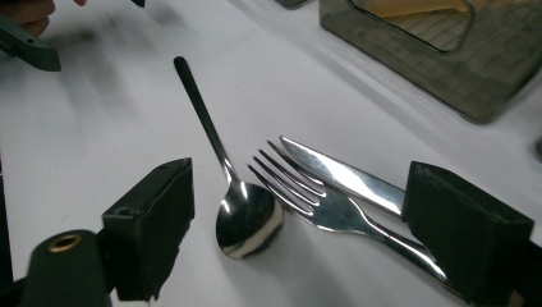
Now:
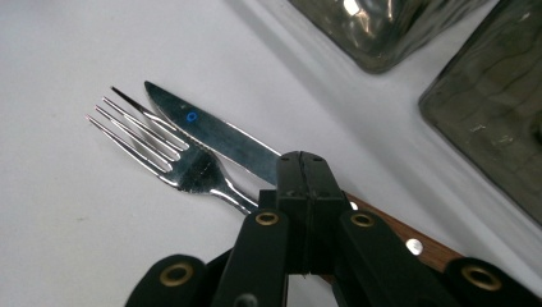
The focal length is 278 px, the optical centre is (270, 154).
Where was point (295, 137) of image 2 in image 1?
hidden
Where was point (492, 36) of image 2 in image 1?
out of view
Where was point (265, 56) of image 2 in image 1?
[376, 113]
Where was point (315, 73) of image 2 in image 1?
[425, 125]
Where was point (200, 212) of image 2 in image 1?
[347, 249]
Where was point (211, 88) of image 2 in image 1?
[335, 141]
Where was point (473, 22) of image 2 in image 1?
out of view
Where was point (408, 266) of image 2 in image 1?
on the gripper
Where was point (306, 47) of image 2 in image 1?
[411, 104]
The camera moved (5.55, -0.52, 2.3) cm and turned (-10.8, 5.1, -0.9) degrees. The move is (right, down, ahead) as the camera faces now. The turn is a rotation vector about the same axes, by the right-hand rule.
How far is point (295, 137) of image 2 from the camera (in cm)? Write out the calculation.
In image 1: hidden, so can't triangulate
Depth ≈ 13.2 cm
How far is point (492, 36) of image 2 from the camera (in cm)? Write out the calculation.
In image 1: out of view, so can't triangulate
Depth ≈ 8.5 cm
